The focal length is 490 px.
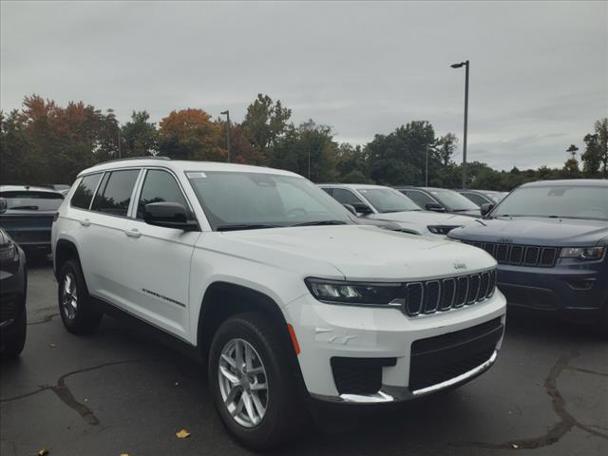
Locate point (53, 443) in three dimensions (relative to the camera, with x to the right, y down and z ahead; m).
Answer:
(-1.56, 1.34, 3.04)

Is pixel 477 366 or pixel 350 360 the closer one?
pixel 350 360

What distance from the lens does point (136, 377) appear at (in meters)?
4.10

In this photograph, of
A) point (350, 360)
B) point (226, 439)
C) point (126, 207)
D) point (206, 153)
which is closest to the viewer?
point (350, 360)

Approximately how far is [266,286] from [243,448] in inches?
41.3

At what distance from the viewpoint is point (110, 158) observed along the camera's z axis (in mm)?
63156

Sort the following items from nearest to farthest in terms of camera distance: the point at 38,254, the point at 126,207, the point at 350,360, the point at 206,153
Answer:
the point at 350,360, the point at 126,207, the point at 38,254, the point at 206,153

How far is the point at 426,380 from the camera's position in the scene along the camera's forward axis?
2713 millimetres

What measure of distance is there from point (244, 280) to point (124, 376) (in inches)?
75.5

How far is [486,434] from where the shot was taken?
3.20 meters

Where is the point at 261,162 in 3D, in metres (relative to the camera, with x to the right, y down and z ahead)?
(-5.85, -9.01, 67.62)

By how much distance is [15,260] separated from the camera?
160 inches

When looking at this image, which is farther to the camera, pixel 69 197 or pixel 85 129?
pixel 85 129

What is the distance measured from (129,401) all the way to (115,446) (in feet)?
2.14

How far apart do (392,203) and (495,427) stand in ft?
22.8

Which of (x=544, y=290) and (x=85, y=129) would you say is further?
(x=85, y=129)

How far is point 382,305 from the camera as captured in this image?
8.62ft

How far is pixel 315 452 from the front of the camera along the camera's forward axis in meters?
2.93

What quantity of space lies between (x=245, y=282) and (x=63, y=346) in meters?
2.96

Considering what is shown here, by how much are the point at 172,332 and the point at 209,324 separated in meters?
0.45

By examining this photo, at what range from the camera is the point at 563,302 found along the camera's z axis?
494 centimetres

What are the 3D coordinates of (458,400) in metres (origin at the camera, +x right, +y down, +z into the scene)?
(1.17, 1.31, 3.71)

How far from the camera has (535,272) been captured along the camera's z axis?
16.6 feet
